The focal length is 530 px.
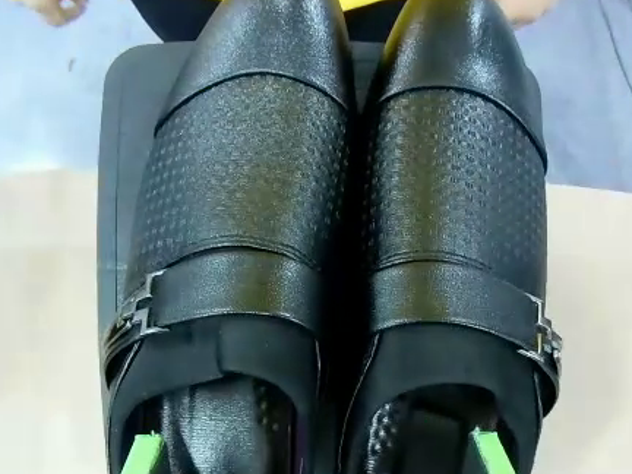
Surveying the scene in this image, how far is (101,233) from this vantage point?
23.6cm

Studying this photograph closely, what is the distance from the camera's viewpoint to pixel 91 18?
1351 millimetres

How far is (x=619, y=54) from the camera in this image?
49.32 inches

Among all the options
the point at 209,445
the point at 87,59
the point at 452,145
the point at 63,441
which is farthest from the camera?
the point at 87,59

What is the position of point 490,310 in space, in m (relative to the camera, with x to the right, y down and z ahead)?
(0.052, 0.021, 0.151)

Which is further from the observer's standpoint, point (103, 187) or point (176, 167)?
point (103, 187)

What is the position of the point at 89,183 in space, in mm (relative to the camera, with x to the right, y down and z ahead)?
(-157, -40, 347)

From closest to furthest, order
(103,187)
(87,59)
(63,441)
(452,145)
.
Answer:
(452,145), (103,187), (63,441), (87,59)

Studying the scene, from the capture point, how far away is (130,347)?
154 mm

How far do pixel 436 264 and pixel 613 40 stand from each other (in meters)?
1.479

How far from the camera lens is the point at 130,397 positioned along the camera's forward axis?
0.484 feet

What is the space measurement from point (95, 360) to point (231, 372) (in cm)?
21.6

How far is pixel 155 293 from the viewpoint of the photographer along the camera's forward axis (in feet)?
0.512

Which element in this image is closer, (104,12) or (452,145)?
(452,145)

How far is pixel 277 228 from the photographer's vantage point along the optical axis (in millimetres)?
160

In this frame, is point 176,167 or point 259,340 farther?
point 176,167

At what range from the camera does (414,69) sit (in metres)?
0.189

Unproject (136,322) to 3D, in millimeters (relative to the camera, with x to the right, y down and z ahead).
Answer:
(-55, 25, 155)

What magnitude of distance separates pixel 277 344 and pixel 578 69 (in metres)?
1.376

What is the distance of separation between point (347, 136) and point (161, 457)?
12.4cm

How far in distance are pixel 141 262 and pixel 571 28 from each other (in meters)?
1.456

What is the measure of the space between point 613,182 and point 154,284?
4.181 ft

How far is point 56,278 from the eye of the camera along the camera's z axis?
1.086 feet
